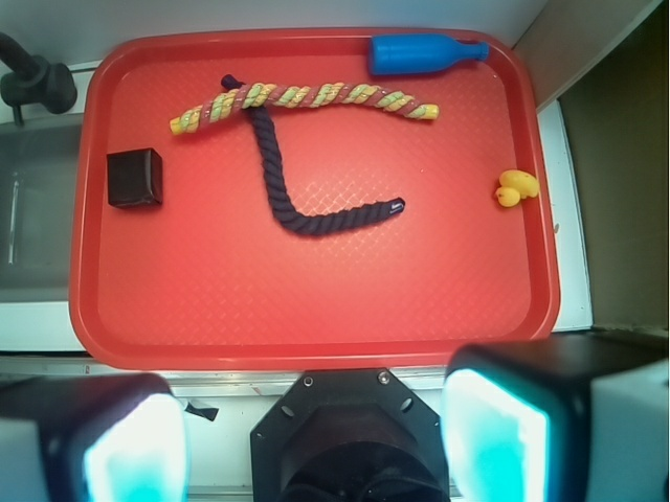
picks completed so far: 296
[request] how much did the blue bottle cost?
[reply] i can't tell the bottle's price from a photo.
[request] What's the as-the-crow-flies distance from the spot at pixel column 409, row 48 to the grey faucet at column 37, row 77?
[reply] 13.0 inches
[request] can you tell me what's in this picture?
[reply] a gripper is over a red tray holding two ropes, a blue bottle, a black cube and a yellow duck, with a sink off to the left.
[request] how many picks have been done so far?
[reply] 296 picks
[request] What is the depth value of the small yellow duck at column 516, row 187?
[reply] 11.6 inches
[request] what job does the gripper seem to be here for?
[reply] sorting or picking up small objects
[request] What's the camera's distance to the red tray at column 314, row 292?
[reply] 11.5 inches
